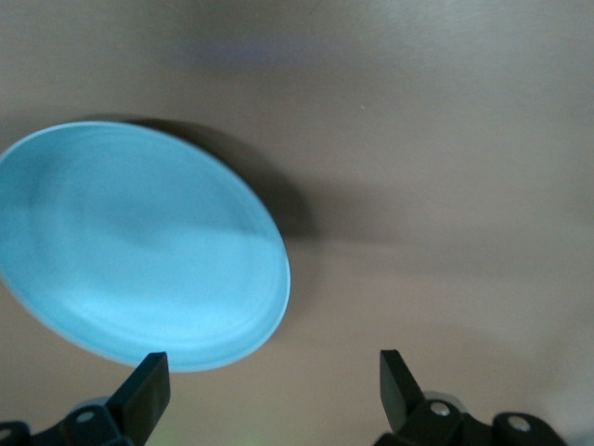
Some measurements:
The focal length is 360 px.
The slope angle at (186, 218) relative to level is 2°.
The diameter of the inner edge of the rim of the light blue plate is 193 millimeters.
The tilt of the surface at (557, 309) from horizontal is 0°.
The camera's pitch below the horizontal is 59°.
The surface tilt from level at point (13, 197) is 28°.
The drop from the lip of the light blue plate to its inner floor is 16 millimeters.
